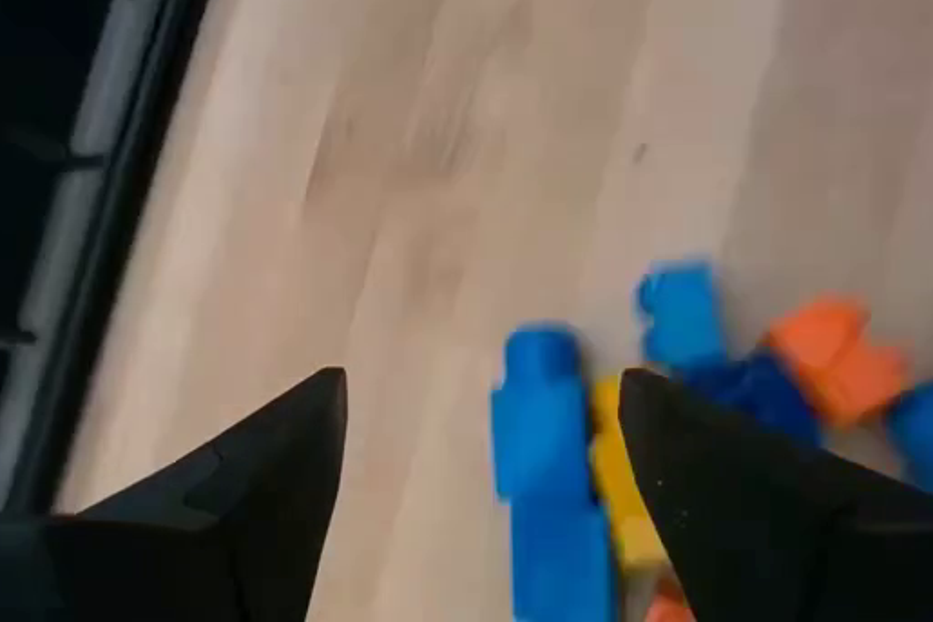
Question: If a detector's box slid from the blue block seen at x=685, y=341 onto the small blue brick seen at x=540, y=396 by mistake, did it slide left or right?
(A) right
(B) left
Answer: (B) left

Question: Compared with the left side of the image, does the right side show less or more of the orange block seen at x=850, y=376?
(A) less
(B) more
Answer: (B) more

Question: On a mirror-reversed display of this view, which side of the small blue brick seen at x=540, y=396 would the orange block seen at x=850, y=376 show up on, right or left?
(A) right
(B) left
Answer: (B) left

